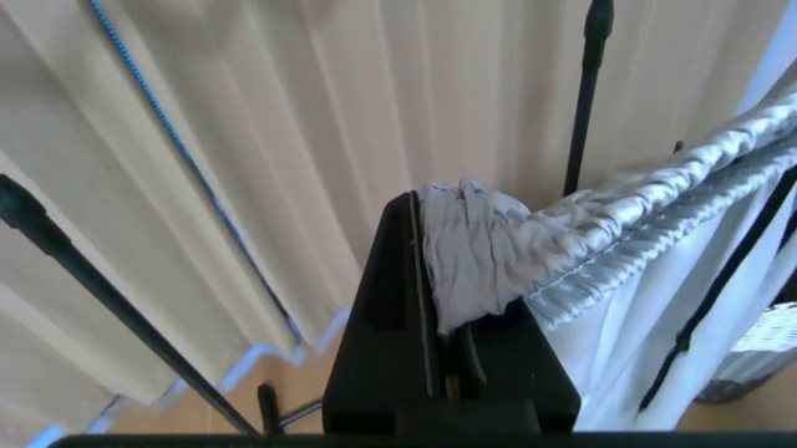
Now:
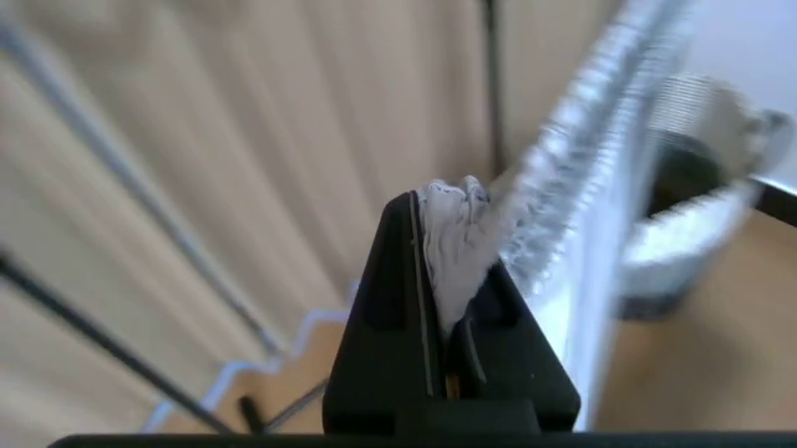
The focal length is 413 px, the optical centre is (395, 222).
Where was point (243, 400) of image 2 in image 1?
[263, 387]
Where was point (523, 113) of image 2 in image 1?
[601, 149]
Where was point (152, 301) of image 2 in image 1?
[194, 277]
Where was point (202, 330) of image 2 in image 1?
[236, 312]
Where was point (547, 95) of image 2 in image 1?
[632, 133]
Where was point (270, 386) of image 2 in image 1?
[291, 378]
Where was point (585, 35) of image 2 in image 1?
[689, 75]
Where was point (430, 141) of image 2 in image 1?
[495, 165]
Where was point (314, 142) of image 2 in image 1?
[376, 150]
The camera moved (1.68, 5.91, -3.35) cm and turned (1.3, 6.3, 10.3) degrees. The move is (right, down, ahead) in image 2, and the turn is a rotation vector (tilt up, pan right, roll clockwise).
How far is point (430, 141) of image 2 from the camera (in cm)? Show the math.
Same point in image 1: (495, 165)
Lens distortion: small
Corrected for the turn = (495, 165) rotated by (-1.3, -6.3, -10.3) degrees = (437, 163)
Disparity in y = 163 - 141 = 22 px
Pixels from centre = 163 - 222 = -59 px
Depth = (focal length · move down - pixels from centre · move ahead) / disparity = (413 · 5.91 - (-59) · (-3.35)) / 22 = (2440.83 - 197.65) / 22 = 2243.18 / 22 = 102.0 cm
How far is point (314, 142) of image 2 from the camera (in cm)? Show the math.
Same point in image 1: (376, 150)
Lens distortion: small
Corrected for the turn = (376, 150) rotated by (-1.3, -6.3, -10.3) degrees = (319, 167)
Disparity in y = 167 - 142 = 25 px
Pixels from centre = 167 - 222 = -55 px
Depth = (focal length · move down - pixels from centre · move ahead) / disparity = (413 · 5.91 - (-55) · (-3.35)) / 25 = (2440.83 - 184.25) / 25 = 2256.58 / 25 = 90.3 cm
